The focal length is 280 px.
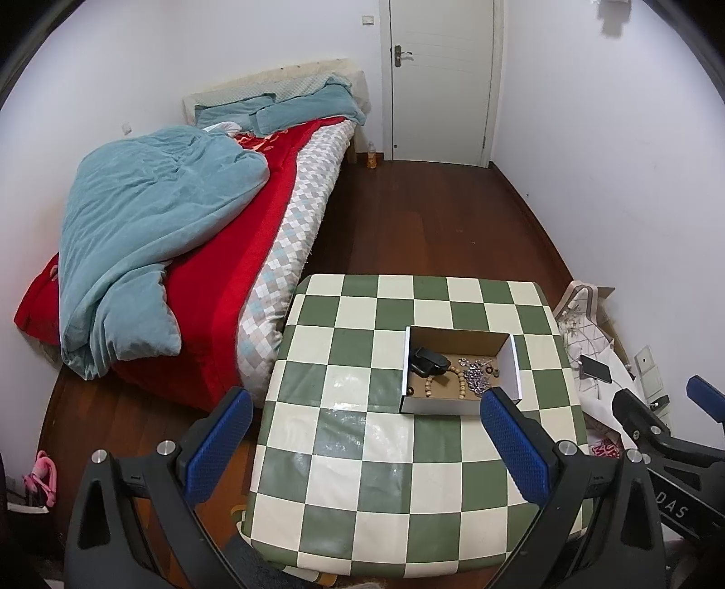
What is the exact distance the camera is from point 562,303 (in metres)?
0.794

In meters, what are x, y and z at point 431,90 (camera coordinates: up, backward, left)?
(1.686, -1.635, -0.515)

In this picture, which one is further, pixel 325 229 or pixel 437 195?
pixel 437 195

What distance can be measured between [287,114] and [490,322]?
1828mm

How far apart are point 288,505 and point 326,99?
2.130 metres

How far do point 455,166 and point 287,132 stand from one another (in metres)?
1.460

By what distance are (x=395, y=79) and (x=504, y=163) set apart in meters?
1.082

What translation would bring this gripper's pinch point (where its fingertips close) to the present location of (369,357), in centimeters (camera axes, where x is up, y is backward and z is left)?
(-5.3, -35.6, -0.8)

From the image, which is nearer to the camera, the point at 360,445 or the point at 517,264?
the point at 360,445

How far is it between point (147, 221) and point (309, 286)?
47.2cm

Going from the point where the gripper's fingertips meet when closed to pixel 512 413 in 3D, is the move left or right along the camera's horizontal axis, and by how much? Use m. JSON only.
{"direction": "right", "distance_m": 0.055}

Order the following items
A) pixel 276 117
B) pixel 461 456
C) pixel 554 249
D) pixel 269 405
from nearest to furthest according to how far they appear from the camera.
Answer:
pixel 461 456
pixel 269 405
pixel 554 249
pixel 276 117

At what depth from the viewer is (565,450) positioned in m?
0.062

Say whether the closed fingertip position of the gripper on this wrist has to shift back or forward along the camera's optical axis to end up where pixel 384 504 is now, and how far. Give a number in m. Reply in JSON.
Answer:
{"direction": "forward", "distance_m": 0.194}

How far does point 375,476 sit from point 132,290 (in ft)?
1.897

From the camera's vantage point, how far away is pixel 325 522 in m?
0.307

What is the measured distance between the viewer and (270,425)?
0.407 meters

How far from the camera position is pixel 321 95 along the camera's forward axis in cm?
154.9

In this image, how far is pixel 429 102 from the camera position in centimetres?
171.9

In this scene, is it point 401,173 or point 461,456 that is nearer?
point 461,456

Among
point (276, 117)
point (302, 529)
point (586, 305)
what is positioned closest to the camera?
point (302, 529)

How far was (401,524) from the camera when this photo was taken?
0.302m

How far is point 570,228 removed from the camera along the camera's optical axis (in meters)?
1.090

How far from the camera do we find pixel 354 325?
532 mm

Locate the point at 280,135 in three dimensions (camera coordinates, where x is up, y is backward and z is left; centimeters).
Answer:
(99.9, -134.2, 48.9)

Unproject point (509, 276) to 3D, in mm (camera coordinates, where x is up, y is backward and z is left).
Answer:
(154, -1232, -711)

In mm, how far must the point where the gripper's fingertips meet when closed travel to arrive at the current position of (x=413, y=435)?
317
